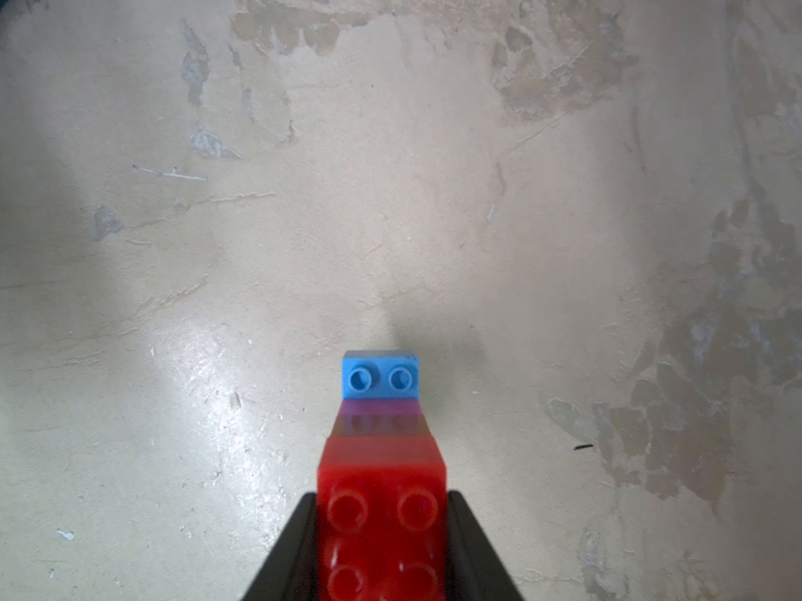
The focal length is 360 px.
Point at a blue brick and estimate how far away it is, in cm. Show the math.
Pixel: (380, 374)
Edges: (341, 374), (418, 374)
Size in the image = 418 - 341 = 77 px
Physical size: about 3.0 cm
Depth = focal length * physical size / size in the image = 360 * 3.0 / 77 = 14.0 cm
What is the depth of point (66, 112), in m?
0.196
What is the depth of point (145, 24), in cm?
19.5
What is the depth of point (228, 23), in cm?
19.6
